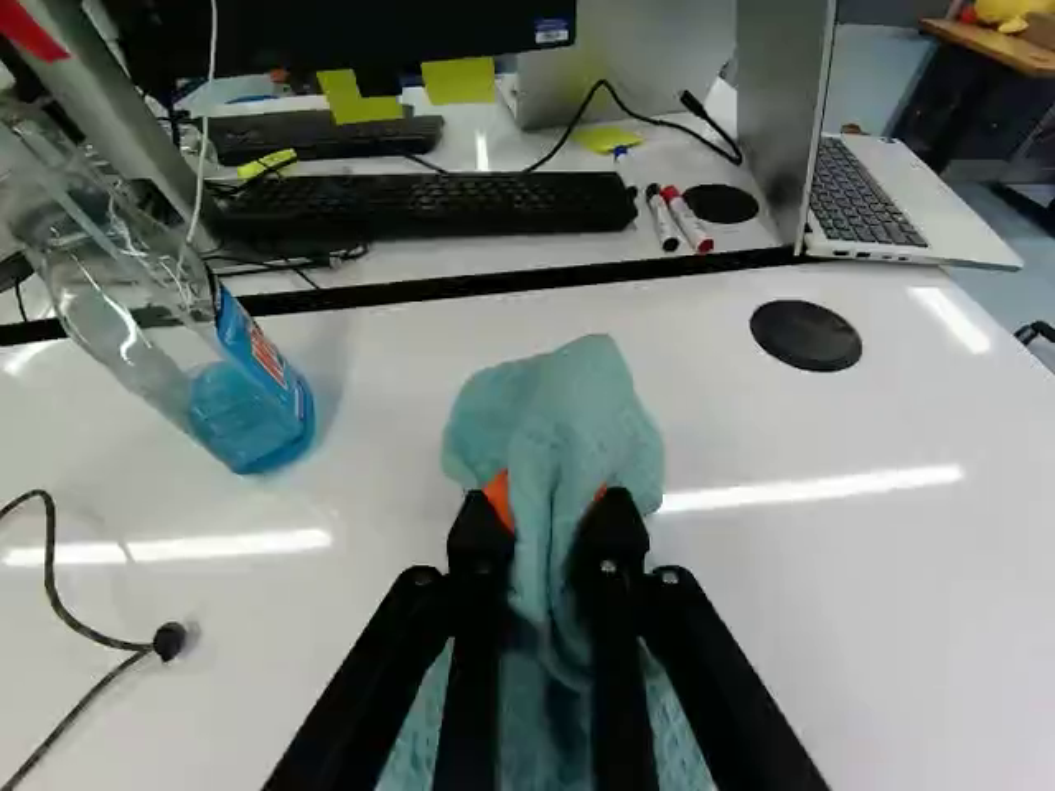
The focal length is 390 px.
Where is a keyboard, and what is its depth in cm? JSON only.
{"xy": [431, 201], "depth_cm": 42.2}
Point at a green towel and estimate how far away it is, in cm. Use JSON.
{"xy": [553, 414], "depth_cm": 13.6}
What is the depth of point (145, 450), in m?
0.28
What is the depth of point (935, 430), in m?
0.28
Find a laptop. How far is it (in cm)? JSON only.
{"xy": [890, 198], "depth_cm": 44.7}
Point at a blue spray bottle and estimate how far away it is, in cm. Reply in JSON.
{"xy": [249, 397], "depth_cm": 23.2}
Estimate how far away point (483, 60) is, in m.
0.41
